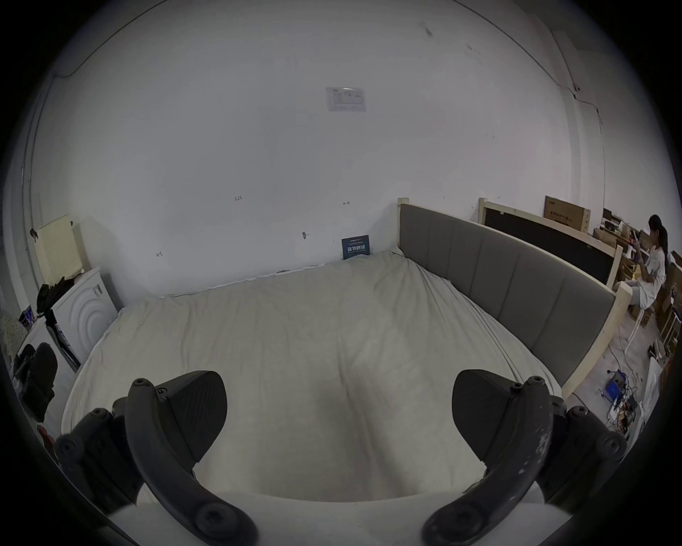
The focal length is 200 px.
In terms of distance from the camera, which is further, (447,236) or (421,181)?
(421,181)

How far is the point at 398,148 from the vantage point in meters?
1.070

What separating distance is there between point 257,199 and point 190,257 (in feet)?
1.828

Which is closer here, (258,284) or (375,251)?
(258,284)

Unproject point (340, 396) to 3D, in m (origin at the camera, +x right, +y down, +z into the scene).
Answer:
(-0.002, 0.308, 0.448)

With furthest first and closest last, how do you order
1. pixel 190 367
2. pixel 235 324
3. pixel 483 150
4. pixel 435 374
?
1. pixel 483 150
2. pixel 235 324
3. pixel 190 367
4. pixel 435 374

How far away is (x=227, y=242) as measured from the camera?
106.0cm

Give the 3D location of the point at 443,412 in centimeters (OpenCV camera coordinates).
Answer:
(24.1, 32.7, 36.4)

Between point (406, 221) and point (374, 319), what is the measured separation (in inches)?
26.49

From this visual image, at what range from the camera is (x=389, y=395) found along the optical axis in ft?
1.427

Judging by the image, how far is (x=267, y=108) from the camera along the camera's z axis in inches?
31.60

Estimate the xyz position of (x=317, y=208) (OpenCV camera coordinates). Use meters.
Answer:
(-0.138, -0.376, 1.121)

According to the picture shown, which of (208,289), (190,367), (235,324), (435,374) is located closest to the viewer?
(435,374)

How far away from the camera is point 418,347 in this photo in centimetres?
54.9

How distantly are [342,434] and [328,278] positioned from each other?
0.736 metres

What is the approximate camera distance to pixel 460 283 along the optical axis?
715mm

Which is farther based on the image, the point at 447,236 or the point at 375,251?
the point at 375,251

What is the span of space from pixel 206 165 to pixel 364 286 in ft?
3.503

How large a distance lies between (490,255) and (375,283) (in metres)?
0.501

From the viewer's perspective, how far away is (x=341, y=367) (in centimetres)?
52.8

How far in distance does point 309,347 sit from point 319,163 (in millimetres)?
939

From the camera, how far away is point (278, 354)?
578 millimetres

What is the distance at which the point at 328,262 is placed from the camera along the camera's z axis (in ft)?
4.191
